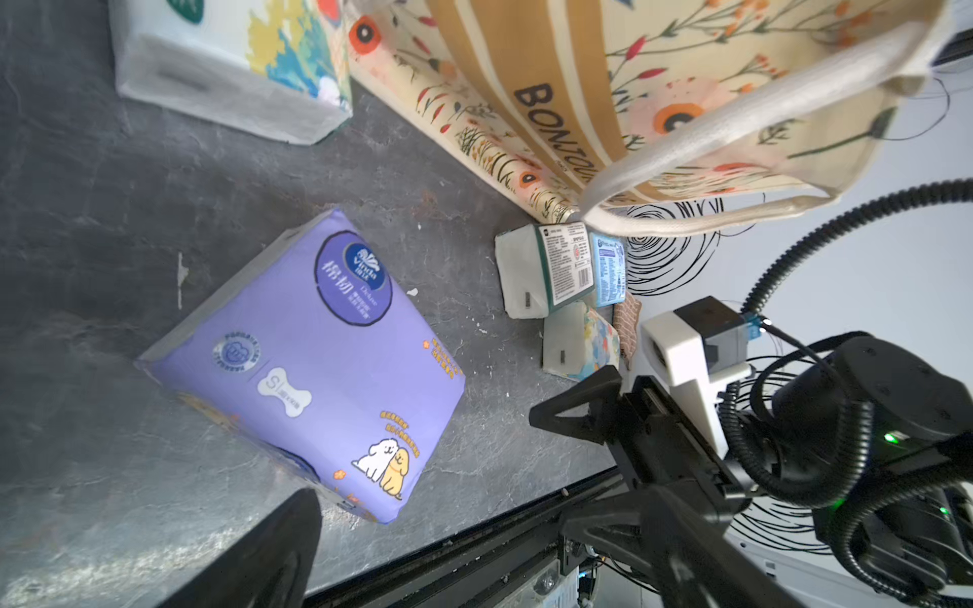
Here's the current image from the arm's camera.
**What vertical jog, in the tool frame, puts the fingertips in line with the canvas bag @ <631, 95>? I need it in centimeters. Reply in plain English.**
It's 10.3cm up.

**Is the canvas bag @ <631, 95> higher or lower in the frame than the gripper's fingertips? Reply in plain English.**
In the frame, the canvas bag @ <631, 95> appears higher than the gripper's fingertips.

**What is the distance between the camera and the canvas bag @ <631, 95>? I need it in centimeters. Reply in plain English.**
The camera is 20.6cm from the canvas bag @ <631, 95>.

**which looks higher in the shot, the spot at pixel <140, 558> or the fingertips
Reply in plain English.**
In the shot, the fingertips appear higher than the spot at pixel <140, 558>.

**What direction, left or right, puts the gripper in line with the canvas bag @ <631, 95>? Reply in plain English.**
Easy: right.

